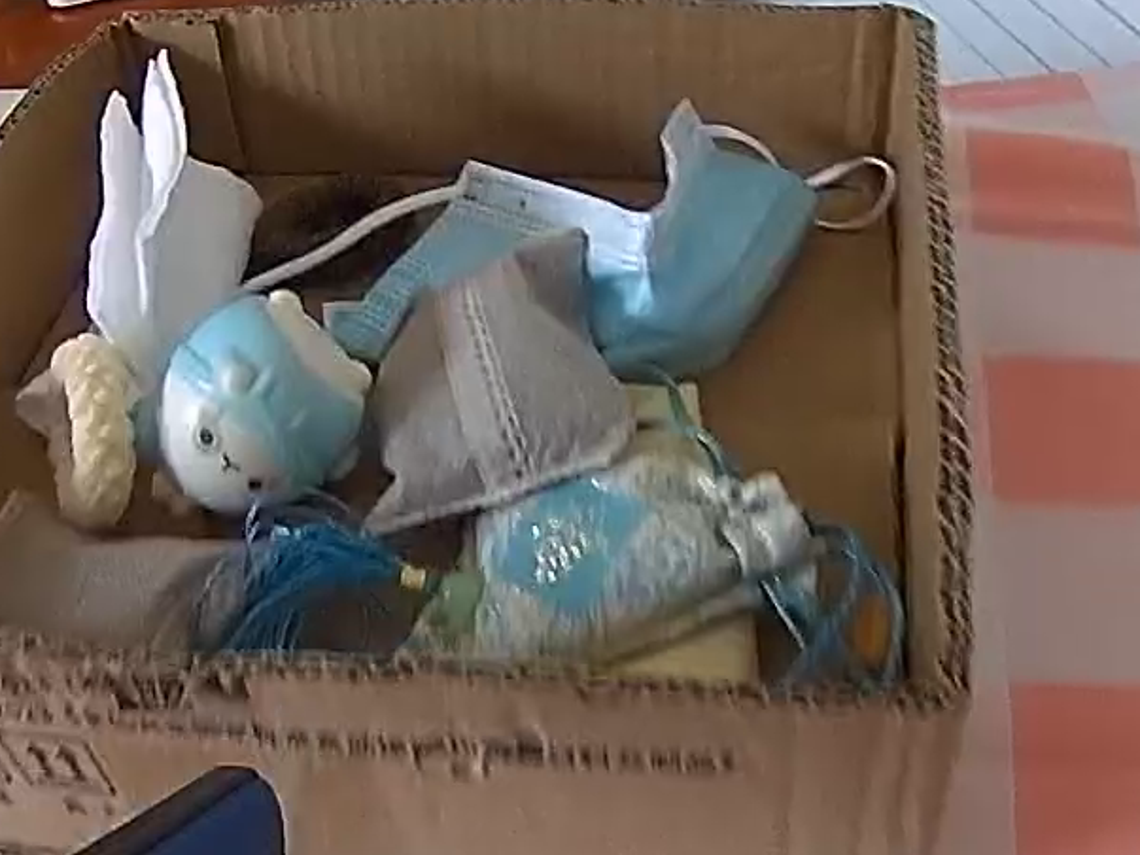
Pick the bigger one in real life: the grey cloth near x=500, y=400 or the cardboard box near x=435, y=784.
(A) the cardboard box (B) the grey cloth
Answer: A
Down or up in the picture: which way must the cardboard box near x=435, y=784 go to end up at the grey cloth near x=500, y=400?
(A) up (B) down
Answer: A
